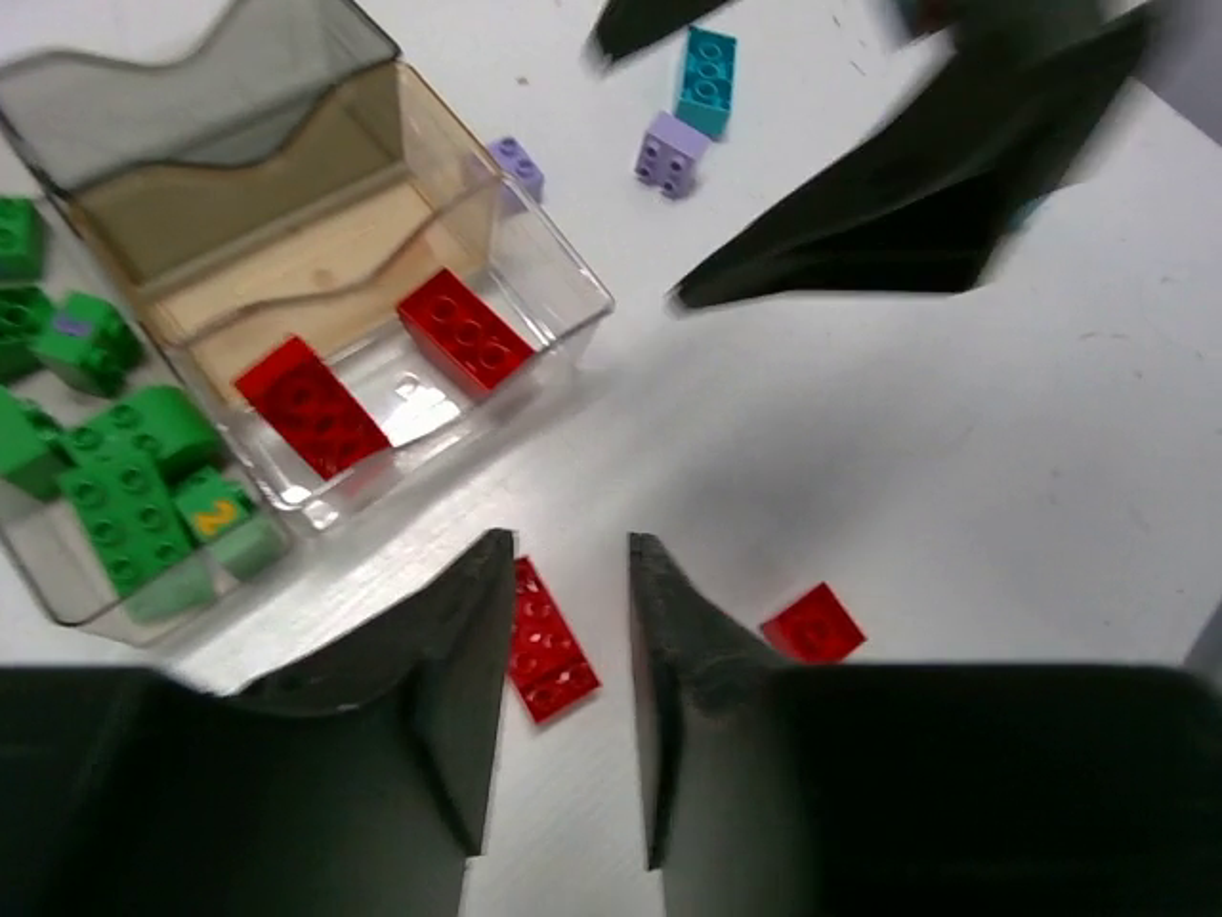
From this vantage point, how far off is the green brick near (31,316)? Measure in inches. 12.8
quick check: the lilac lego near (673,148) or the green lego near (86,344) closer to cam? green lego
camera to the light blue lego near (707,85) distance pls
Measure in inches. 17.3
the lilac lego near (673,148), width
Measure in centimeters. 3.0
